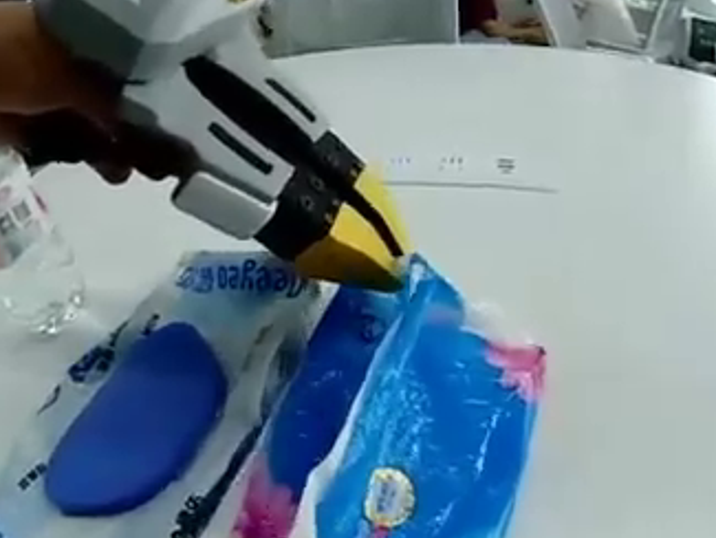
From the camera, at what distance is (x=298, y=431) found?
164 mm

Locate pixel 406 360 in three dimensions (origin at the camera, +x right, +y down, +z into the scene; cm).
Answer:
(1.7, 3.2, 16.3)

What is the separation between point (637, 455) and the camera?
0.516ft

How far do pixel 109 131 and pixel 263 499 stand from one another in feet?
0.464

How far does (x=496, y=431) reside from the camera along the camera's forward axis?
6.13 inches

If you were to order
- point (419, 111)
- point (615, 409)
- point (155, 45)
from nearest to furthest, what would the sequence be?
point (155, 45) < point (615, 409) < point (419, 111)

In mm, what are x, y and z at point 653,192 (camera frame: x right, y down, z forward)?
(235, -71, 318)

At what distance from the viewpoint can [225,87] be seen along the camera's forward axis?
0.169 m

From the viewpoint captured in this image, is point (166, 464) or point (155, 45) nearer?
point (155, 45)

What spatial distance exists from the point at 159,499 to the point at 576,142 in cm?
43.2

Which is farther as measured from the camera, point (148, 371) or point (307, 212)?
point (148, 371)

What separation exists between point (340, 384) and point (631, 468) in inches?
4.91

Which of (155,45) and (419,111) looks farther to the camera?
(419,111)

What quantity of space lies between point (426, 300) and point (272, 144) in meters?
0.087

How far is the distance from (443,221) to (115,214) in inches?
12.21

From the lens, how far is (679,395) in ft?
0.577

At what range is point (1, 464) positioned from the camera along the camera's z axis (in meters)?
0.190

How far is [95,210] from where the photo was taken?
43.8 cm

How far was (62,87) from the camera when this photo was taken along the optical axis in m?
0.120

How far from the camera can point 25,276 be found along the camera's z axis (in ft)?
0.797

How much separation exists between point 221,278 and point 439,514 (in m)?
0.170

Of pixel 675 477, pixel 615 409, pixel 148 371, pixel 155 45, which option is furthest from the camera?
pixel 148 371

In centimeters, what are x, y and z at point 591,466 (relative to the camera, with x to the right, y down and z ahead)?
(9.5, 7.3, 15.8)
